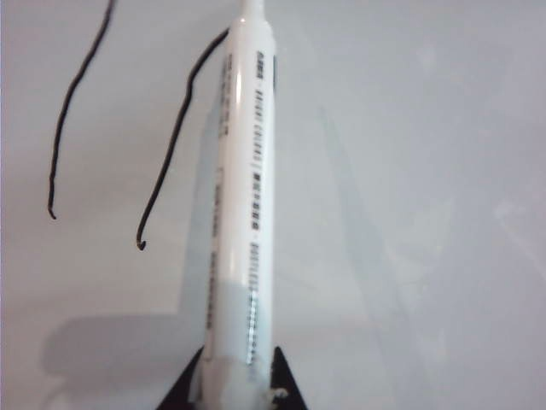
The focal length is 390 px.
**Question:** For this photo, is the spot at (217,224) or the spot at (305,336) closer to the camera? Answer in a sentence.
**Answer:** Of the spot at (217,224) and the spot at (305,336), the camera is closer to the spot at (217,224).

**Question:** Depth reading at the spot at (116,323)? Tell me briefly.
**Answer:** The depth at the spot at (116,323) is 0.204 meters.

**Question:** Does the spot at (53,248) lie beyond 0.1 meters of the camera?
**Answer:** yes

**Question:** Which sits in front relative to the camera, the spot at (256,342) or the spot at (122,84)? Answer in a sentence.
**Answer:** Of the spot at (122,84) and the spot at (256,342), the one nearer the lens is the spot at (256,342).

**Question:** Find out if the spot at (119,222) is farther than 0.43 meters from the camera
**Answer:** no

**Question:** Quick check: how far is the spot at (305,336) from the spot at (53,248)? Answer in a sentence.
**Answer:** Going straight from the spot at (305,336) to the spot at (53,248) covers 0.136 meters.

